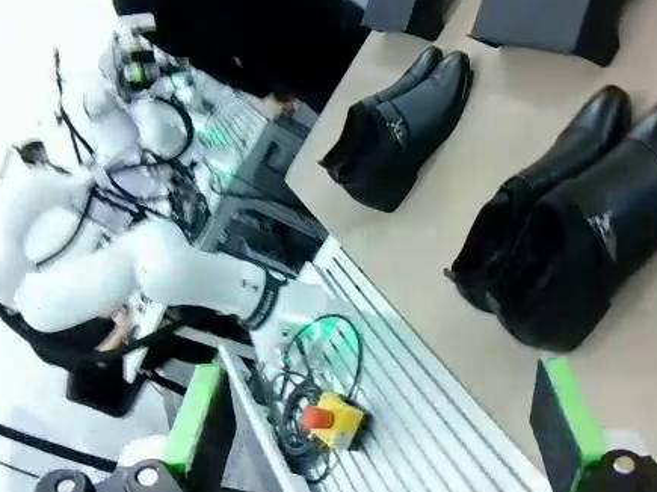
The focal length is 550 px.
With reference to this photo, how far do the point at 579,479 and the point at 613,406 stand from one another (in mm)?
383

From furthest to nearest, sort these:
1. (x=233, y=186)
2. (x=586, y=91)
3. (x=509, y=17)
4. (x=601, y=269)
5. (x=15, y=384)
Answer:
(x=15, y=384), (x=233, y=186), (x=509, y=17), (x=586, y=91), (x=601, y=269)

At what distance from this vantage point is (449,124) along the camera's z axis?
2.502ft

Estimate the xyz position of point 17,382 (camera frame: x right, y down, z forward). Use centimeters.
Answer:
(-190.7, 84.4, 290.9)

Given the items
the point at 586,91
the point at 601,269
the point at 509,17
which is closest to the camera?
the point at 601,269

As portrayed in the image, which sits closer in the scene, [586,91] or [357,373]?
[586,91]

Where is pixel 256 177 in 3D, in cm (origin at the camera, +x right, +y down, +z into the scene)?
(-29.1, -27.2, 215.8)

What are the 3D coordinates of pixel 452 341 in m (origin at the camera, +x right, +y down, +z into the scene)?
(0.140, 0.110, 0.608)

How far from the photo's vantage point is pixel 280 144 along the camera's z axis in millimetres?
2114

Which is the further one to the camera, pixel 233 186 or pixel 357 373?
pixel 233 186

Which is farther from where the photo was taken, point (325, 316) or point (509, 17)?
point (325, 316)

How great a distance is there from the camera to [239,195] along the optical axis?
2095mm

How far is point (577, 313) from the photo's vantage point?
433mm

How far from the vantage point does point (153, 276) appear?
3.157 feet

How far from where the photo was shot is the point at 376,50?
108.8 centimetres

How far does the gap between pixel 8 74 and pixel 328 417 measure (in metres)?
4.883

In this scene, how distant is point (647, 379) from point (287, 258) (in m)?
2.095

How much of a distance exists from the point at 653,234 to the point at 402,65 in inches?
25.81

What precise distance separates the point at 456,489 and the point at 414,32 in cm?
73.4

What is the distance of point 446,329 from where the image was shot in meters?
0.625

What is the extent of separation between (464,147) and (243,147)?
1.549 metres

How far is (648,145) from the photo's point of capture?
16.70 inches

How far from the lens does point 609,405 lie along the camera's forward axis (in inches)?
16.35
